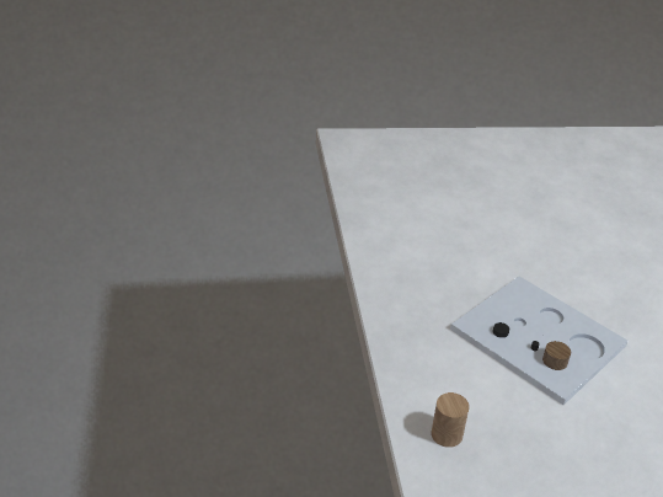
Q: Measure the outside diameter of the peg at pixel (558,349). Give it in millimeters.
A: 27
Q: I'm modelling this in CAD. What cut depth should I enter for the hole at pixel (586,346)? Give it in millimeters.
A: 6
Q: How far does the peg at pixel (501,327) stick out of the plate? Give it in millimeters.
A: 7
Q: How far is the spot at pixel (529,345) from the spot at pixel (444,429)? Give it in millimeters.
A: 171
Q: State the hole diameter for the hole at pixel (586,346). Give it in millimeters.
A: 40
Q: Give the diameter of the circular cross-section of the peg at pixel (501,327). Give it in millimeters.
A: 18
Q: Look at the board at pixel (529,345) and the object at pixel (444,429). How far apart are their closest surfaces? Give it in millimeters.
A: 101
